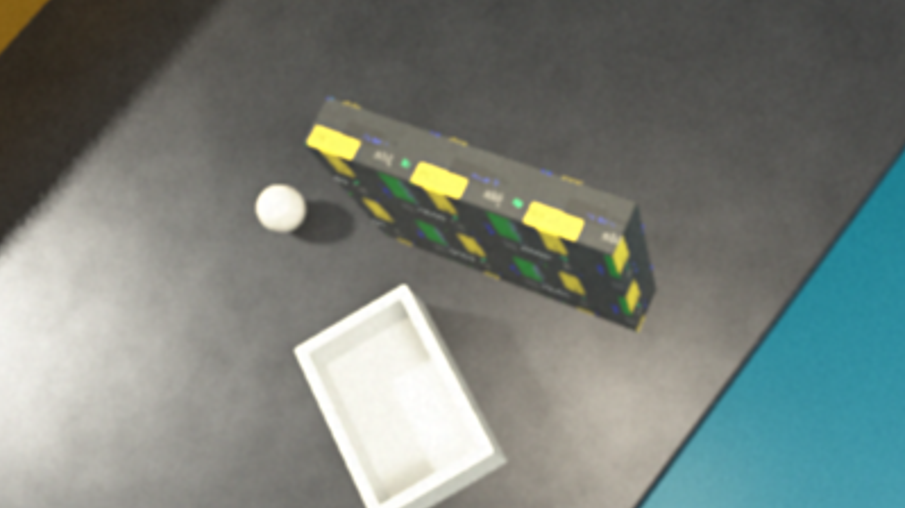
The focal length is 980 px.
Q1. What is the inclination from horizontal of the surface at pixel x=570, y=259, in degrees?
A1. Approximately 90°

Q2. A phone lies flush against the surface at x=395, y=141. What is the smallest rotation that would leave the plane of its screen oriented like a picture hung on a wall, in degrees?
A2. Approximately 90°

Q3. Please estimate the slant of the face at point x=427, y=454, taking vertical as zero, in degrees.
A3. Approximately 90°

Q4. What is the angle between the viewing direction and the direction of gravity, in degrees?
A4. Approximately 26°

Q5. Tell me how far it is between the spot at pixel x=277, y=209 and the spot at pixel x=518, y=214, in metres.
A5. Approximately 0.283 m

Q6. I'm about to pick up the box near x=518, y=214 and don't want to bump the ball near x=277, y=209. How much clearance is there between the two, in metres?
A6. Approximately 0.071 m

